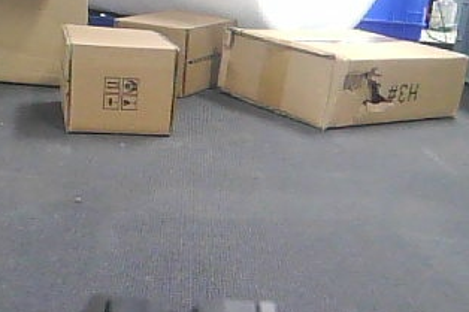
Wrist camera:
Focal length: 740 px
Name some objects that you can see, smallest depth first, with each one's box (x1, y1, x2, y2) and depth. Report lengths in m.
- small brown cardboard box: [61, 25, 179, 134], 0.770 m
- large cardboard box: [220, 28, 468, 130], 0.880 m
- small brown cardboard box: [115, 10, 234, 97], 0.990 m

